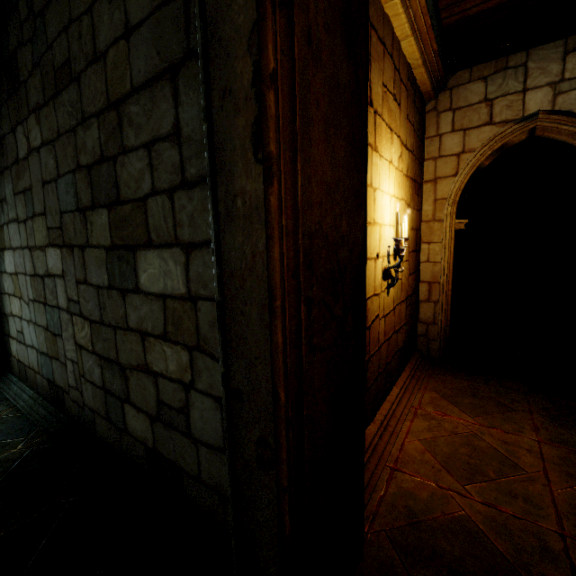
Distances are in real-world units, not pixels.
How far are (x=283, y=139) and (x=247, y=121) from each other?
7.1 inches

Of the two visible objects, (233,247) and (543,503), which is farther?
(543,503)

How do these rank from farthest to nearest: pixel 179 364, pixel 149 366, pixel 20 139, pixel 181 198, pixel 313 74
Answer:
pixel 20 139, pixel 149 366, pixel 179 364, pixel 181 198, pixel 313 74

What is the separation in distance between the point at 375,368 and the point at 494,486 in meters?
1.43

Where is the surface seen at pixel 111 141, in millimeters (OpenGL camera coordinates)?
(-1349, 1116, -2197)

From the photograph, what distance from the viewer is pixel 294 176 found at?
1.19 meters

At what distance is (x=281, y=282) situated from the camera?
123cm

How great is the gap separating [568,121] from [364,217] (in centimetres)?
447

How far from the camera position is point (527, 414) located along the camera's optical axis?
3.69 m

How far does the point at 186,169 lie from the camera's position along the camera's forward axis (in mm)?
1775

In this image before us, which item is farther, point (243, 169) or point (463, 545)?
point (463, 545)

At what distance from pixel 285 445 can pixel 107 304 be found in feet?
7.05

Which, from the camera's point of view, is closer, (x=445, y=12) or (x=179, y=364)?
(x=179, y=364)

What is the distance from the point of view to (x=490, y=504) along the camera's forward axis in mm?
2455

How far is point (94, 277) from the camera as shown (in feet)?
8.81

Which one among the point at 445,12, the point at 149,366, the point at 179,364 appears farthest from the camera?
the point at 445,12

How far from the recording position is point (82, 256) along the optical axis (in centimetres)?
279

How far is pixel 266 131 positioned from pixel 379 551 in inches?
111

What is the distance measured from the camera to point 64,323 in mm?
3342

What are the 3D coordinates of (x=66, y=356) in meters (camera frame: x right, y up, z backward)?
(-2.67, -0.83, -3.46)

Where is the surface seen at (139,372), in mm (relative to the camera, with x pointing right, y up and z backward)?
(-1272, -718, -2459)

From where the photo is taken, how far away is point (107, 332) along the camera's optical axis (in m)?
2.69

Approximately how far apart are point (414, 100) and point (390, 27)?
133 cm
